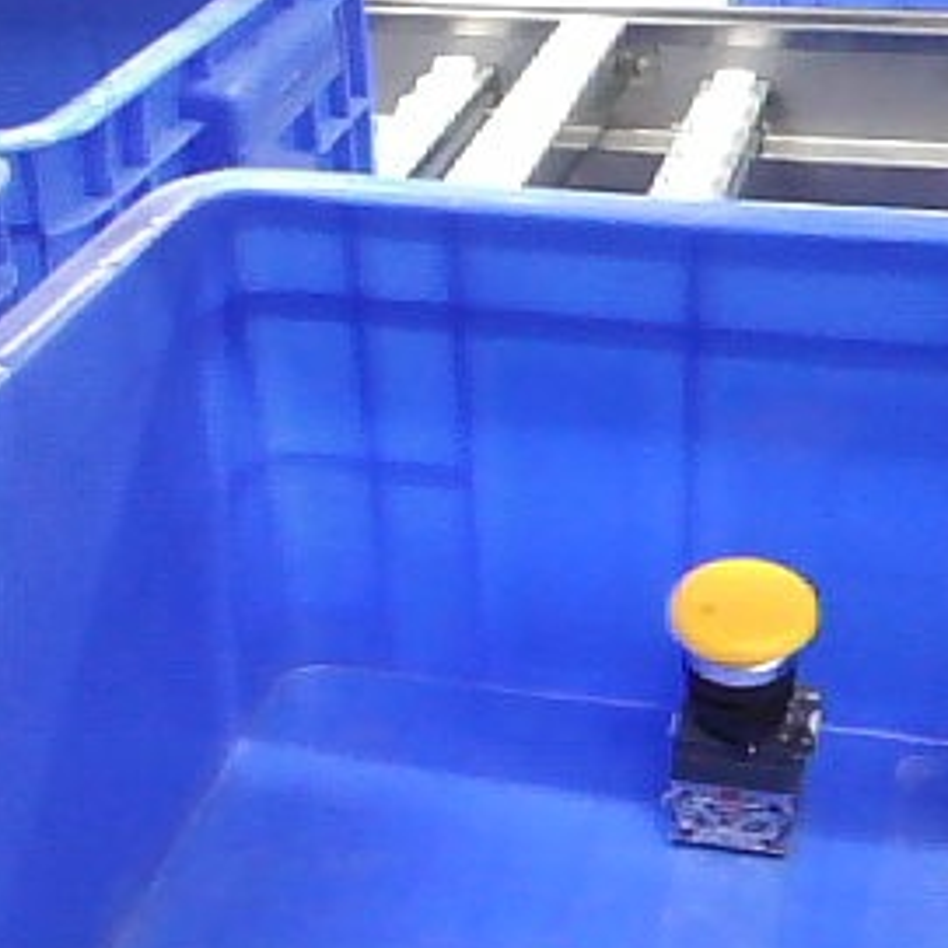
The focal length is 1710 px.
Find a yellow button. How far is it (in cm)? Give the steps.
Location: (746, 613)
Edges: (669, 612), (816, 612)
Apparent size = 816 - 669 = 147 px
Actual size ~ 3.6 cm
Depth = focal length * actual size / apparent size = 1710 * 3.6 / 147 = 41.9 cm
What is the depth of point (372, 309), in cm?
45.3
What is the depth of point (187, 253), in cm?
43.5
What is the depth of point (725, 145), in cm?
87.6
